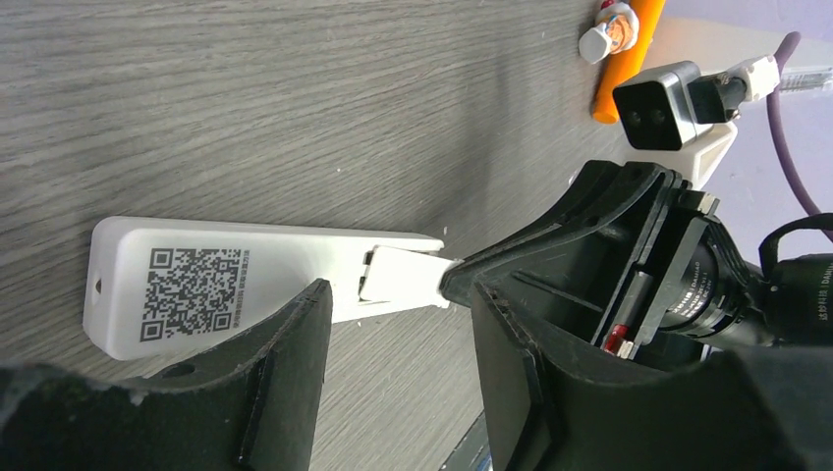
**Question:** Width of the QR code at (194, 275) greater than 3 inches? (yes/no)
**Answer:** no

